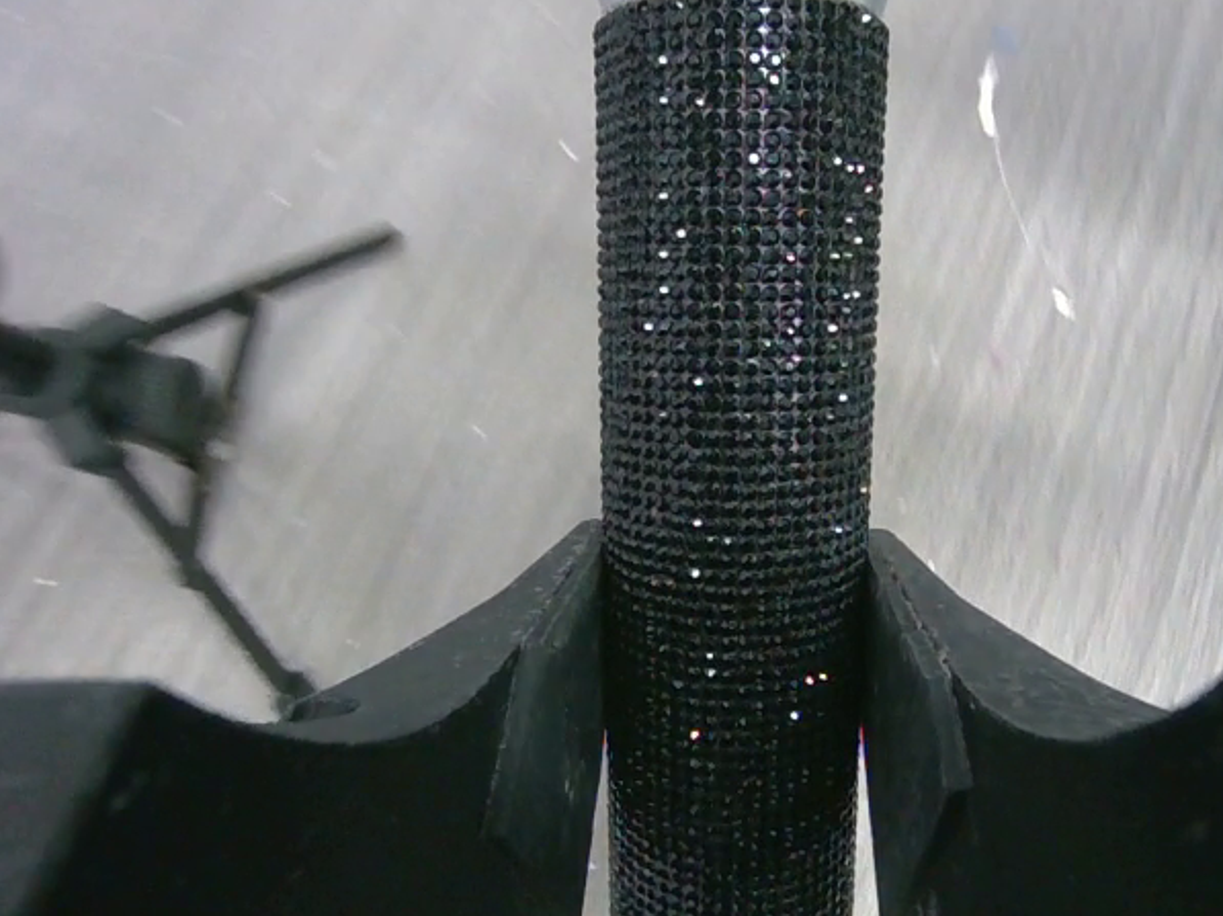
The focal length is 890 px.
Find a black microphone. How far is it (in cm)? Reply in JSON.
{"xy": [742, 42], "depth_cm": 10.2}
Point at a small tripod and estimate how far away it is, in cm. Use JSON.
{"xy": [109, 392], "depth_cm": 22.2}
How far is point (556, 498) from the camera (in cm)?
30.1
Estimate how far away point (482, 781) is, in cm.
7.3
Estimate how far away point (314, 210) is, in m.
0.32
